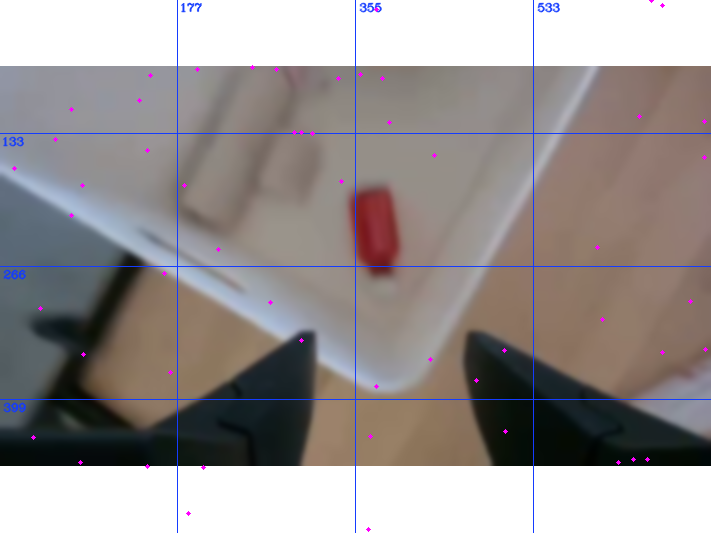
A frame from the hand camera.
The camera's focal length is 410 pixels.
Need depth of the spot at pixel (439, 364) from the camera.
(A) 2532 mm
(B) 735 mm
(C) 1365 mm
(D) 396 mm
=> D
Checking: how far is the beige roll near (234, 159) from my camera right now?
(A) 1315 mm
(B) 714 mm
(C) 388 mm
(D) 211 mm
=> C
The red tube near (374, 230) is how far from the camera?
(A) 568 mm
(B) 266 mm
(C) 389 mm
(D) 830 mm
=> C
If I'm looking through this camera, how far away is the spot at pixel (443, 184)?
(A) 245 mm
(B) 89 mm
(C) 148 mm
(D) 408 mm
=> D
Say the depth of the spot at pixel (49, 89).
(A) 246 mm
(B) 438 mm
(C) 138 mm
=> A
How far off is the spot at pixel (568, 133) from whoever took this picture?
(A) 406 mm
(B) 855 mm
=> A
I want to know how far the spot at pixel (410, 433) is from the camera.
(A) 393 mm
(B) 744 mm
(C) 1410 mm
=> A
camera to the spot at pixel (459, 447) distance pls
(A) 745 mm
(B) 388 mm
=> B
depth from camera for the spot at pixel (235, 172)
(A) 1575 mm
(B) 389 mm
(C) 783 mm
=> B
